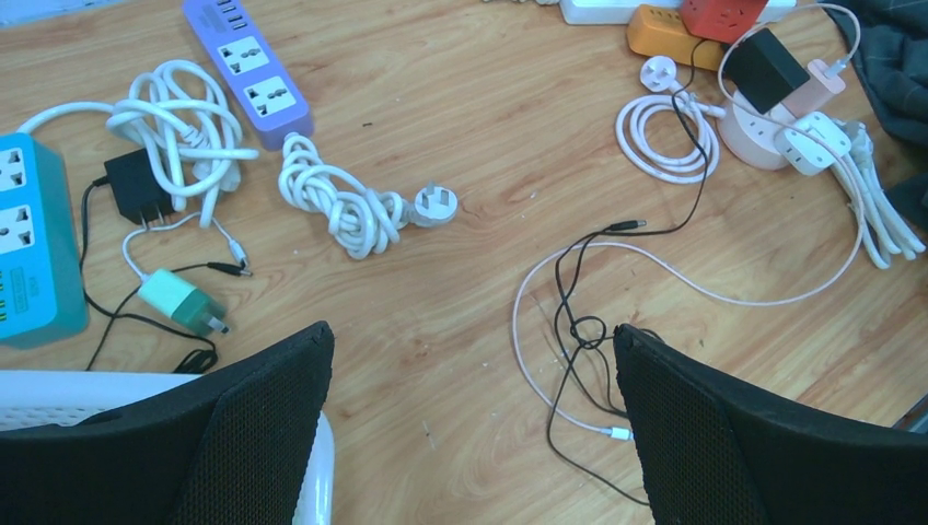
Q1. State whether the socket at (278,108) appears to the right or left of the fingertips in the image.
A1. Left.

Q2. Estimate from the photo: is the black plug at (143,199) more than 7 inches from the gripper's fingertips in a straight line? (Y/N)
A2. Y.

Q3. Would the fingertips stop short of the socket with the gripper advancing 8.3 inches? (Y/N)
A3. Y.

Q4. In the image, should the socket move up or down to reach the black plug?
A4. Down.

